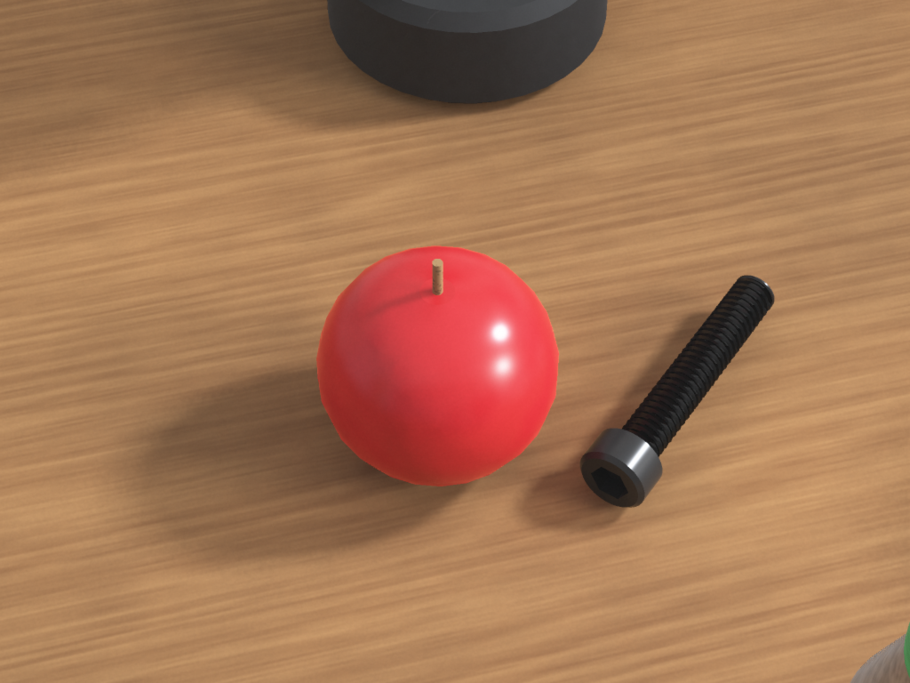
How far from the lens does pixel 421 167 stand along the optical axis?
633 mm

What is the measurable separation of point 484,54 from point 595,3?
0.128ft

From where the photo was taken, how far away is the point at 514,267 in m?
0.608

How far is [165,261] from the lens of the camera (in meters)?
0.609

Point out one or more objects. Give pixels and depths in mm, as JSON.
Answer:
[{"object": "bolt", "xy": [673, 398], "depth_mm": 561}]

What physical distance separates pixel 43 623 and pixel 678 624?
0.152m

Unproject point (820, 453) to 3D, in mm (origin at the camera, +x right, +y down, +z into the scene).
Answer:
(93, 29, 567)

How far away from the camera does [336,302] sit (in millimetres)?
545

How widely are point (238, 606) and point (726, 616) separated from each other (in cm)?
11.7

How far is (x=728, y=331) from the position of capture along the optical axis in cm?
57.5

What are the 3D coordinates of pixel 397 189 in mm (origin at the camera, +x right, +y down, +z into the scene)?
(-16, -43, 627)

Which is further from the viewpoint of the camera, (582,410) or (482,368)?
(582,410)

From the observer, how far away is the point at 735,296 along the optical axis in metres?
0.582

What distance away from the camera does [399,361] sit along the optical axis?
0.522 m

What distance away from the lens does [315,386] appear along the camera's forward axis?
581 mm

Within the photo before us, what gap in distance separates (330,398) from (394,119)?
13.4cm

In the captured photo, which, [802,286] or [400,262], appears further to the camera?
[802,286]

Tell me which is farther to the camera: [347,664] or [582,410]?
[582,410]
